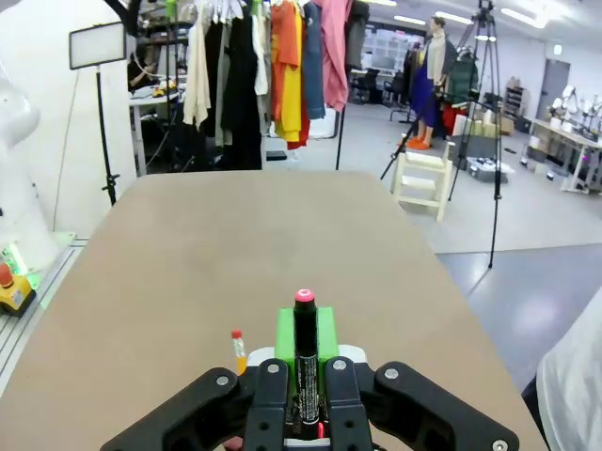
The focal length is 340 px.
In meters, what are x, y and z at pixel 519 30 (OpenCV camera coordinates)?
(4.372, -4.076, 4.952)

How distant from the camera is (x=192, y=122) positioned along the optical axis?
5.472 feet

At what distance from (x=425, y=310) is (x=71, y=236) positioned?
2.790 ft

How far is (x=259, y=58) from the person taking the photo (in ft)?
5.035

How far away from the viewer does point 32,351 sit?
12.55 inches

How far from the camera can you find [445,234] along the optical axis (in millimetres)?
2452

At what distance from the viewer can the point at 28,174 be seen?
59.0cm

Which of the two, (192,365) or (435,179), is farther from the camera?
(435,179)

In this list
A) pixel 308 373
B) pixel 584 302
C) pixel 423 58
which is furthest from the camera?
pixel 423 58

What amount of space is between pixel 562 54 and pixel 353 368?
764.3 cm

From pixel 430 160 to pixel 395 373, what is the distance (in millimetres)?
2739

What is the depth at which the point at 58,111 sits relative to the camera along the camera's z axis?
3.679ft

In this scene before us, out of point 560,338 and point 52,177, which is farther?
point 560,338

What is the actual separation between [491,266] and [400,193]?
1.042 m

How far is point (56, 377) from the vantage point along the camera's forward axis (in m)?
0.298

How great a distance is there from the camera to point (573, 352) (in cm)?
36.8

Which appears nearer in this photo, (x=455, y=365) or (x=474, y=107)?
(x=455, y=365)

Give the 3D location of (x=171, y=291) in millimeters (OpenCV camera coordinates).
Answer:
(-178, 79, 442)

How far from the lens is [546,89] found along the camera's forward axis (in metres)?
5.190

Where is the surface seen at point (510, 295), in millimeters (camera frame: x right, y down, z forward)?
(1319, 389, 1856)

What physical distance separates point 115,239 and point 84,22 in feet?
4.271

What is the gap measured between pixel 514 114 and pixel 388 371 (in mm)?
7482

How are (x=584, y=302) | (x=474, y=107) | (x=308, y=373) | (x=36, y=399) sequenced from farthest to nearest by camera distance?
(x=474, y=107)
(x=584, y=302)
(x=36, y=399)
(x=308, y=373)
